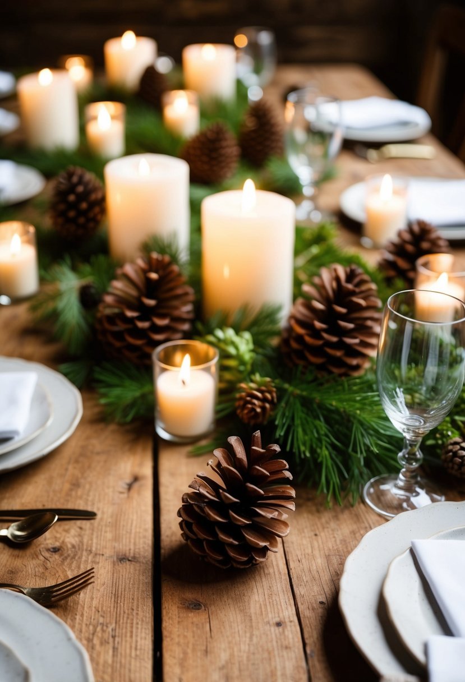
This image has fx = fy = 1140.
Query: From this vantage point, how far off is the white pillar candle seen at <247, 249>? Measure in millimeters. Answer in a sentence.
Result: In this image, the depth of the white pillar candle seen at <247, 249> is roughly 960mm.
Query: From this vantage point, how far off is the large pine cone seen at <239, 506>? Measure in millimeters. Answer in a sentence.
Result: In this image, the depth of the large pine cone seen at <239, 506> is roughly 761mm.
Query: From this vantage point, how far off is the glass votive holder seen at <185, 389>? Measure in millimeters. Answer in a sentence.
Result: In this image, the depth of the glass votive holder seen at <185, 389> is roughly 864mm.
